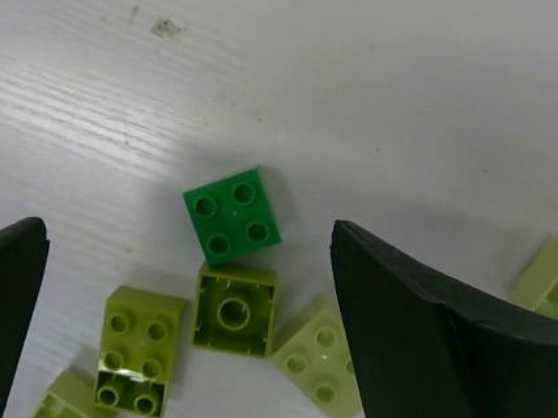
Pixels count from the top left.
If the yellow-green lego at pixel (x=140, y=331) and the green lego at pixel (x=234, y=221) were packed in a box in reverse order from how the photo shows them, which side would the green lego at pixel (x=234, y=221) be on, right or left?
Left
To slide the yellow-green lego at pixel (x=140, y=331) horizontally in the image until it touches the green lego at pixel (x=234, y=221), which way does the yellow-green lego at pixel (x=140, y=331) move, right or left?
Right
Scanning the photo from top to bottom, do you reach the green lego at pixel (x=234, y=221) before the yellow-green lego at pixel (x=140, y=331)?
Yes
